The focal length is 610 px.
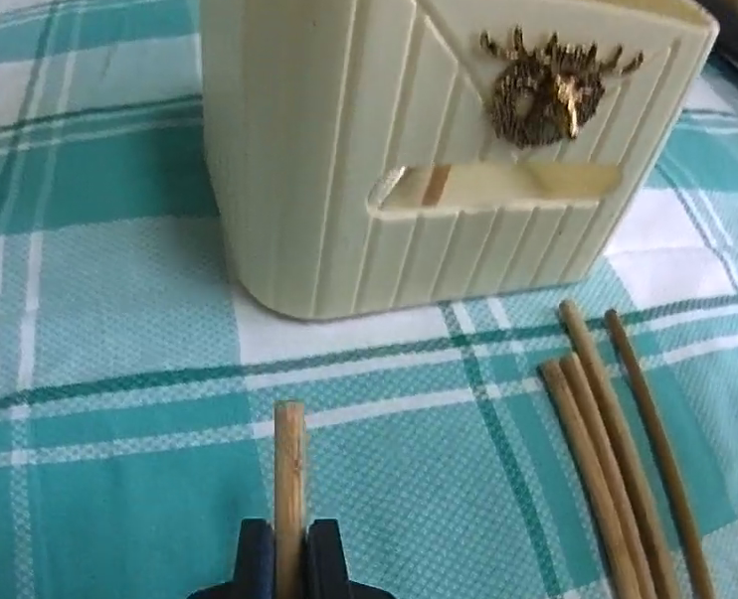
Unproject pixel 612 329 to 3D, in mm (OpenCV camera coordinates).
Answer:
(99, 10, 236)

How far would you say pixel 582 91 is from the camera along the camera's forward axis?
16.5cm

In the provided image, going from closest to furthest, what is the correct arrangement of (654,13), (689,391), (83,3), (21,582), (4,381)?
(21,582) → (4,381) → (654,13) → (689,391) → (83,3)

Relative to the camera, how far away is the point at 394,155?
0.17m

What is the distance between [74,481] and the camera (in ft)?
0.53

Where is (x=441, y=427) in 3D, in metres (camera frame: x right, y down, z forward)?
(0.024, 0.041, 0.195)

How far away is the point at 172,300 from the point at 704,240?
26.9 centimetres

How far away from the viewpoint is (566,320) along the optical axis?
0.23 meters

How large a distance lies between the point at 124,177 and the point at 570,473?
0.703 ft

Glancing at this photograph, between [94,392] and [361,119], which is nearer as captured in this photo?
[361,119]

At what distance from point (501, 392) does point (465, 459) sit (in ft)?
0.10

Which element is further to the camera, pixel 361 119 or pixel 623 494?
pixel 623 494

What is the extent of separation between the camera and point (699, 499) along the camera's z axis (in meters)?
0.19

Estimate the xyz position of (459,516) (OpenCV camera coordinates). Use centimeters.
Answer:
(2.8, 6.4, 17.6)

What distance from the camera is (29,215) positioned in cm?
22.8

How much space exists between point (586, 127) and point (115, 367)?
0.561 ft

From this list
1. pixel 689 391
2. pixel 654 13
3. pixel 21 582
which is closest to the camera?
pixel 21 582

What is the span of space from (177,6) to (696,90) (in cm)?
40.2

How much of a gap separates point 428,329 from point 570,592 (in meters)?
0.10

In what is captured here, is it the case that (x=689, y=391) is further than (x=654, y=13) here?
Yes

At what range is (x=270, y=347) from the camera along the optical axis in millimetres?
206

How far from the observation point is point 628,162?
200 millimetres

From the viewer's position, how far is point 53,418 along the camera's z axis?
17.2 cm
